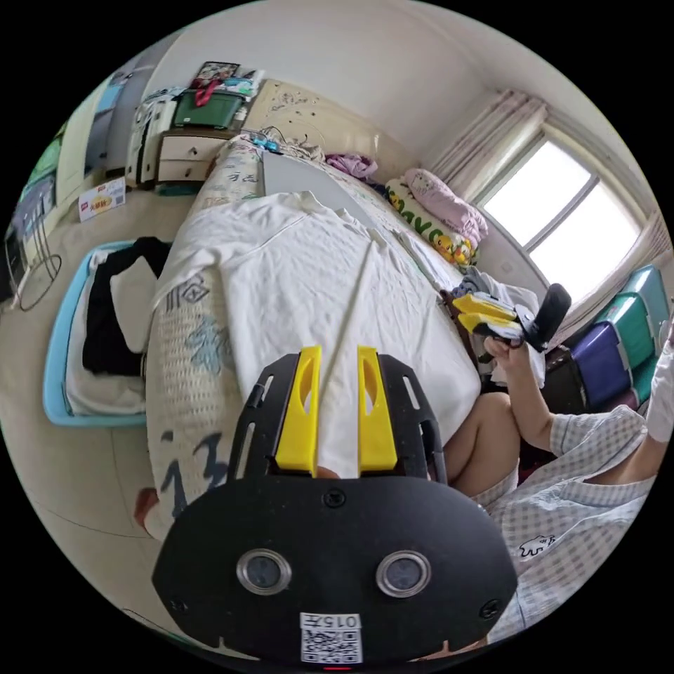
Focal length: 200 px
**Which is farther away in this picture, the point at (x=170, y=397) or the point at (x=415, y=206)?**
The point at (x=415, y=206)

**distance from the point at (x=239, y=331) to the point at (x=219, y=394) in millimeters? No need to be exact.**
74mm

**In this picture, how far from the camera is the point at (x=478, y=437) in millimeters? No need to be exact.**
388mm

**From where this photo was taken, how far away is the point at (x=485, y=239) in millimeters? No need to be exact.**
1454mm

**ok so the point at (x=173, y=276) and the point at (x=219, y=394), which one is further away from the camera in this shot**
The point at (x=173, y=276)

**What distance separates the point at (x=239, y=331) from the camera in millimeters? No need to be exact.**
206mm

